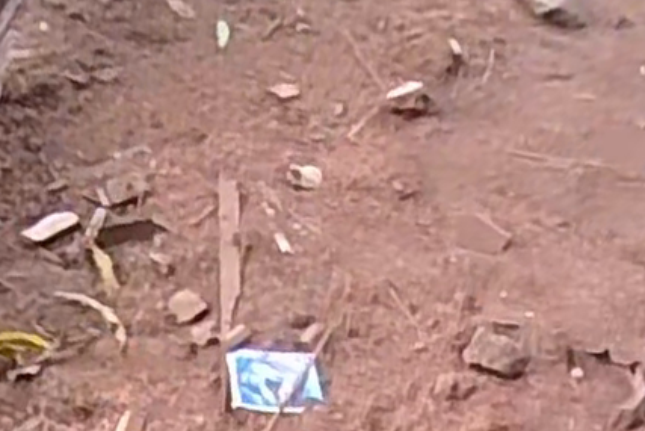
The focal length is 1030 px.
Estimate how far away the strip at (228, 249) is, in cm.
87.2
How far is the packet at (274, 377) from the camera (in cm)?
76.3
